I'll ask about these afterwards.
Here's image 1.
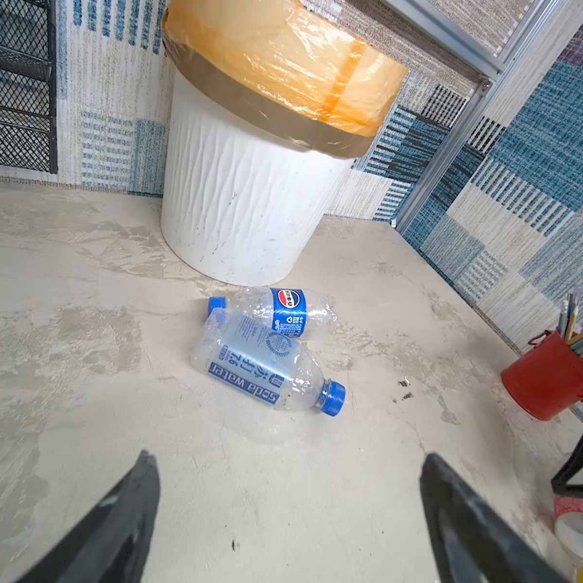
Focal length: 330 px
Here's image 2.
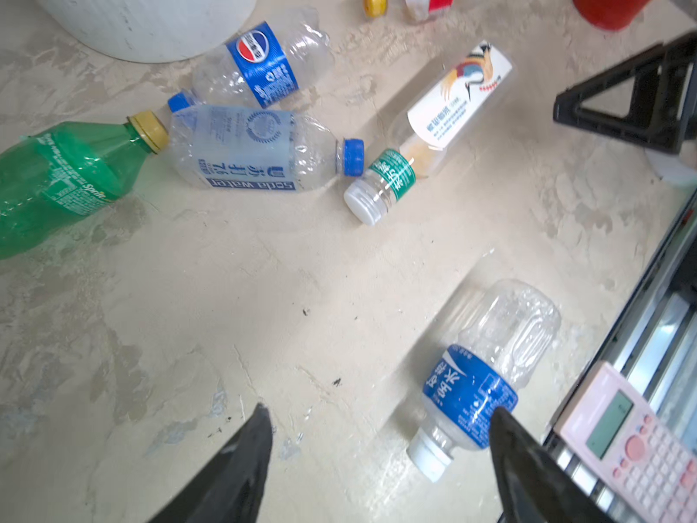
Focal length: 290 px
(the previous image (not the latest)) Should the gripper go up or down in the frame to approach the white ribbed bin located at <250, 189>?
Up.

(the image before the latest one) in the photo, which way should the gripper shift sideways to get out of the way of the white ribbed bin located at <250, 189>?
Right.

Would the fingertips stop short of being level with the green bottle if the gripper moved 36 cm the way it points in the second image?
No.

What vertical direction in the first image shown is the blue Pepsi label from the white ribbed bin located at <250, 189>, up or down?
Down.

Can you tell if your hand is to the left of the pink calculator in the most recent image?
Yes.

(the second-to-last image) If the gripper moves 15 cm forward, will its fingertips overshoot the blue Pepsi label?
No.

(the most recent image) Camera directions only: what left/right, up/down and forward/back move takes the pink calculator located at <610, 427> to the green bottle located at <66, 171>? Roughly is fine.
Left: 45 cm, up: 21 cm, back: 5 cm.

